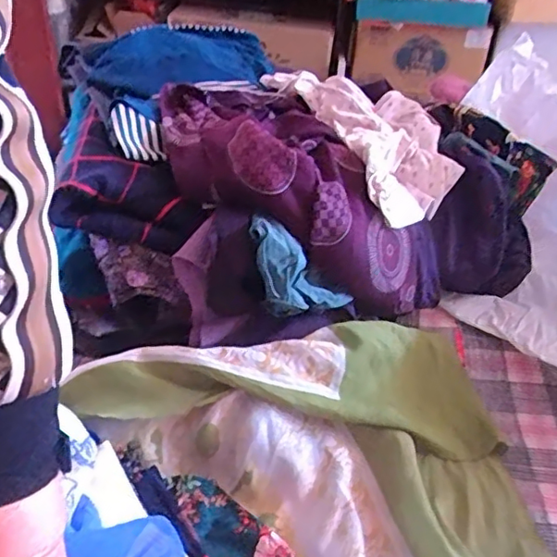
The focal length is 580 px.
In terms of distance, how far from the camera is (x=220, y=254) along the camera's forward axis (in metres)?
0.569

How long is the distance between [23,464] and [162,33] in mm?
713

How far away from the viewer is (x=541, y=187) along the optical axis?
0.681 m

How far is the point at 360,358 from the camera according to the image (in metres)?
0.541

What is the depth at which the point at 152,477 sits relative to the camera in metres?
0.471

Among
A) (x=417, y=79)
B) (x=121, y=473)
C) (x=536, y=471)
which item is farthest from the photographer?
(x=417, y=79)

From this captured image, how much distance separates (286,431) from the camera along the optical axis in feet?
1.668

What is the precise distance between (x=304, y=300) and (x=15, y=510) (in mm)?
314

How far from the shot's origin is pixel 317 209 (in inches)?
22.02

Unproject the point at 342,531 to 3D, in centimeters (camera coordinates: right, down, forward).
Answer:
(5.1, 20.0, 45.8)

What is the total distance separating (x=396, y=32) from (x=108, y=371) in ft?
4.517

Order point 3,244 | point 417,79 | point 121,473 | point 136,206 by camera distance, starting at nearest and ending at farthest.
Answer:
point 3,244 → point 121,473 → point 136,206 → point 417,79

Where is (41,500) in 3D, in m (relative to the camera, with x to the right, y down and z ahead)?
(-0.129, 0.120, 0.318)

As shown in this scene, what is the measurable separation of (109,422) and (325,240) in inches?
10.08

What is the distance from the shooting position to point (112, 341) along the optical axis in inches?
24.65

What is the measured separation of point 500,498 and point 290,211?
0.322 metres

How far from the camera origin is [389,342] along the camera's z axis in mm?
573

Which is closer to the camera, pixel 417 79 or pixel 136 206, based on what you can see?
pixel 136 206

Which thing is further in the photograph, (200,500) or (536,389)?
(536,389)

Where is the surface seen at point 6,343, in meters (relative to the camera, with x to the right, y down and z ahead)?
(-0.128, 0.031, 0.274)

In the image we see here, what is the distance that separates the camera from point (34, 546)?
31.3 cm

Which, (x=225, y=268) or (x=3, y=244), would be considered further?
(x=225, y=268)

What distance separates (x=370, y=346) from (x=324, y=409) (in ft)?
0.252
